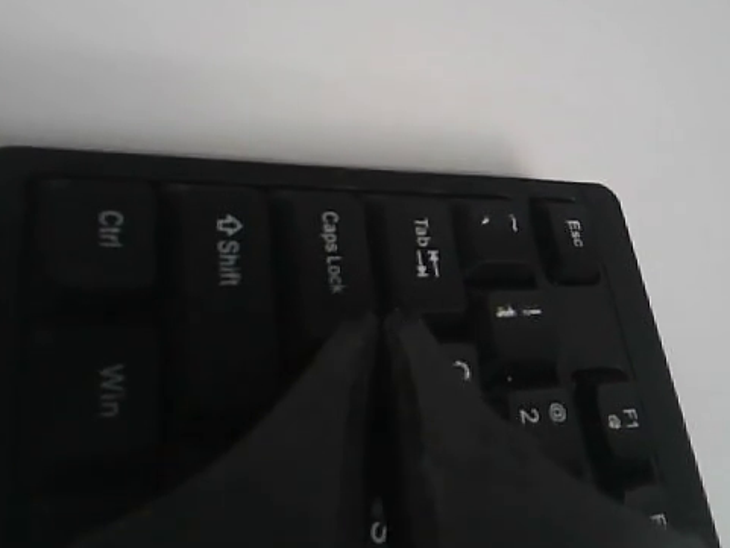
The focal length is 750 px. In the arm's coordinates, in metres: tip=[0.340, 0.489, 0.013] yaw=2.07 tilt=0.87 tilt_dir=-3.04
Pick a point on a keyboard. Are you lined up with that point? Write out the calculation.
Keyboard: pixel (108, 310)
Spot straight below the gripper: (320, 422)
Gap right in the image ≈ -0.043 m
Gap up in the image ≈ 0.012 m
Image right, in the arm's axes = (cos(yaw), sin(yaw)) = (cos(2.07), sin(2.07)) = (-0.479, 0.878)
Image up, in the arm's axes = (-sin(yaw), cos(yaw)) = (-0.878, -0.479)
Move = gap right × image right + gap up × image up = -0.043 × (-0.479, 0.878) + 0.012 × (-0.878, -0.479) = (0.010, -0.044) m
New position = tip + move = (0.340, 0.489) + (0.010, -0.044) = (0.350, 0.445) m
Distance to move = √(0.010² + (-0.044)²) = 0.045 m
Lined up (within 0.02 m)? 0.045 ≥ 0.02, so no
